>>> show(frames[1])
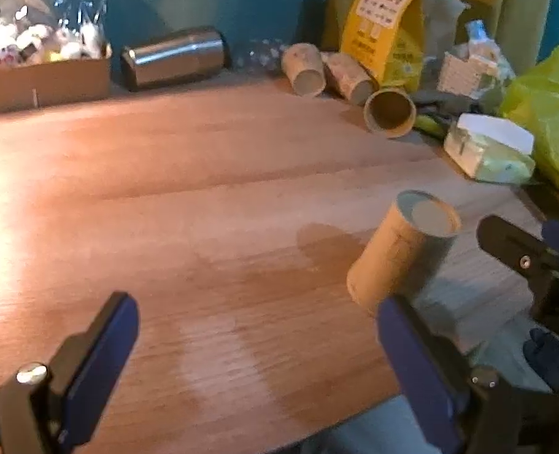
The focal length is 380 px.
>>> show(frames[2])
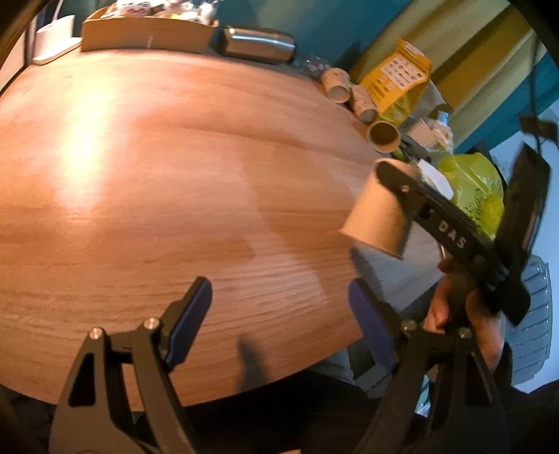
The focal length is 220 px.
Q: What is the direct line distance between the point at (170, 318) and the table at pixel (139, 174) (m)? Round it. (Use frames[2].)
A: 0.13 meters.
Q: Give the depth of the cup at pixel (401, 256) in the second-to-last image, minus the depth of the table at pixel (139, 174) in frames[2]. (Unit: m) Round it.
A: 0.10 meters.
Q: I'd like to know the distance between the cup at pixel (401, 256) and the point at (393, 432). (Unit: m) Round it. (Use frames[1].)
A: 0.22 meters.
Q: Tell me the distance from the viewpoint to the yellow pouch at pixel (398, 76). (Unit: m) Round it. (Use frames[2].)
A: 0.38 meters.
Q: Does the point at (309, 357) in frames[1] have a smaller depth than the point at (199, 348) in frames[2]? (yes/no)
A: No.
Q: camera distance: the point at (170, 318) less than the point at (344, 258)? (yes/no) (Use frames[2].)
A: Yes.
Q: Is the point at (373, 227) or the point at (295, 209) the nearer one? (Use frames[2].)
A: The point at (373, 227).
